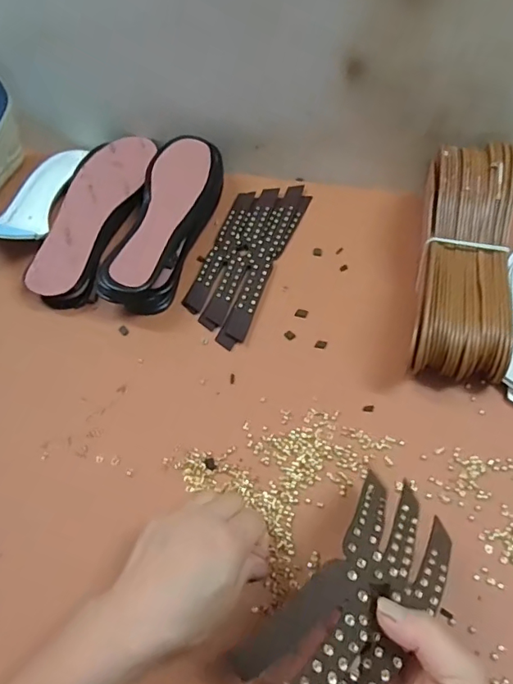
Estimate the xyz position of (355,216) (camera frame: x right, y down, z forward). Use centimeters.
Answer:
(11.0, -14.1, 57.3)

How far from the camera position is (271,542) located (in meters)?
0.377

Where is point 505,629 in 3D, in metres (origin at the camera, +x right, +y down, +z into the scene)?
(0.165, 0.191, 0.341)

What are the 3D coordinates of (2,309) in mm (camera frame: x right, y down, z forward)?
(-250, -32, 505)

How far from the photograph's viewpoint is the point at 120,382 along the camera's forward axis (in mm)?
460

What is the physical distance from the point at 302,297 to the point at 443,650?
1.066 feet

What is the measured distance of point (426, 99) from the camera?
0.518 metres

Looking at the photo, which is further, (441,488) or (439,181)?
(439,181)

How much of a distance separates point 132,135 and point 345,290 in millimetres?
326

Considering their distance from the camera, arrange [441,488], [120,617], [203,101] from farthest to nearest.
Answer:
[203,101] > [441,488] > [120,617]

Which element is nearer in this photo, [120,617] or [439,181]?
[120,617]

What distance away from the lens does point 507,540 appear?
1.222 ft

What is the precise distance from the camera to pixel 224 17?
20.79 inches

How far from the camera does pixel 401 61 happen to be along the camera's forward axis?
49.1 centimetres

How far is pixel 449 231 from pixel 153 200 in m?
0.290

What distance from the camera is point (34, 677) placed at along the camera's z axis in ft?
0.946

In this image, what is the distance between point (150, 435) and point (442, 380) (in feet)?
0.837

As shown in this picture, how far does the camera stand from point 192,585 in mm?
302

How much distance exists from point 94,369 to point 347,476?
0.797 ft

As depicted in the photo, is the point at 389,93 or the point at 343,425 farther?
the point at 389,93

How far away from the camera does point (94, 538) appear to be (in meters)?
0.386

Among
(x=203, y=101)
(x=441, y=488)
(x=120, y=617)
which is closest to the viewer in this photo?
(x=120, y=617)

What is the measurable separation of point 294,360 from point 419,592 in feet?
0.735
